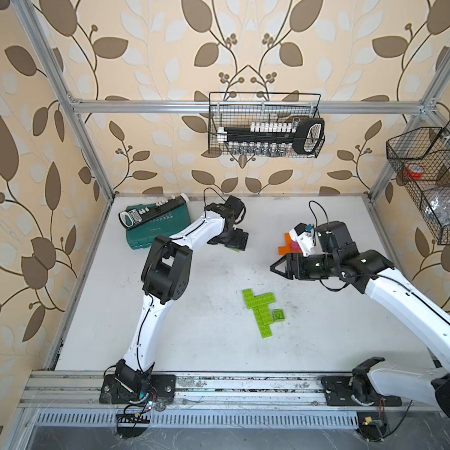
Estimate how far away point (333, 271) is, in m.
0.591
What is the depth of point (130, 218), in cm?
106.2
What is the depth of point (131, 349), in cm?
65.0
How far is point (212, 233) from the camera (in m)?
0.716
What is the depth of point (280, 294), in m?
0.938
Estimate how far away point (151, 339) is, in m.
0.633
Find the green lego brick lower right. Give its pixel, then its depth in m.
(265, 331), 0.855 m
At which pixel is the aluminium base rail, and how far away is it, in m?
(64, 402), 0.734 m
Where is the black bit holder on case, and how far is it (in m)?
(128, 218), 1.068 m
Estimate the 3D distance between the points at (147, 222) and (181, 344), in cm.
46.5
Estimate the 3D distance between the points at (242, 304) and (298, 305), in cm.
18.3
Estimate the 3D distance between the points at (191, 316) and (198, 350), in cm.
10.3
